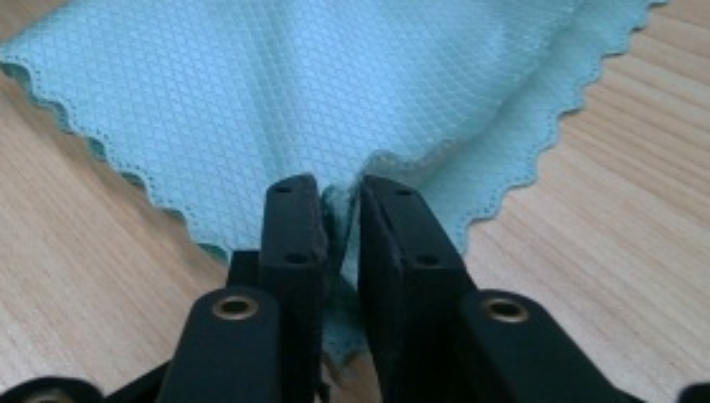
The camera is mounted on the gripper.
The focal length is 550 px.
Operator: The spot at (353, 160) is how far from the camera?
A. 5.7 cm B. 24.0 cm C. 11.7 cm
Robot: C
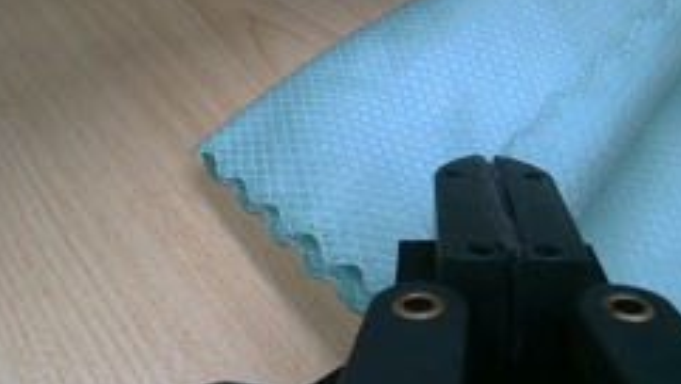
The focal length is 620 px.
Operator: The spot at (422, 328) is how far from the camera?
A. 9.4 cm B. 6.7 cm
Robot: B
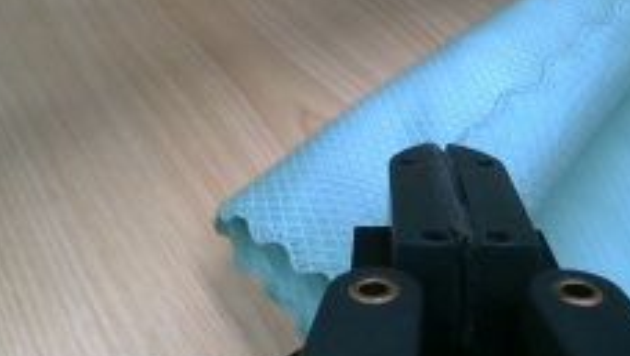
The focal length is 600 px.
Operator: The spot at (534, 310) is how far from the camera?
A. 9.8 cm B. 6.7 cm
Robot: B
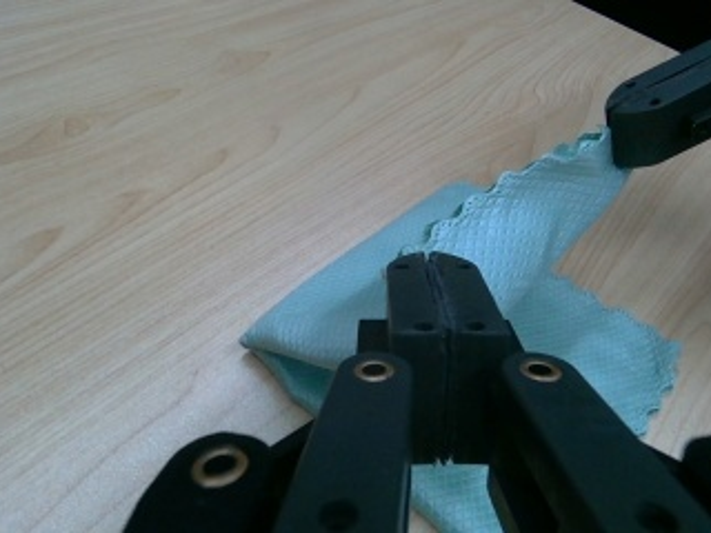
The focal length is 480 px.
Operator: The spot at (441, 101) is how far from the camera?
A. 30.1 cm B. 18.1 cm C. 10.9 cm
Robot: A
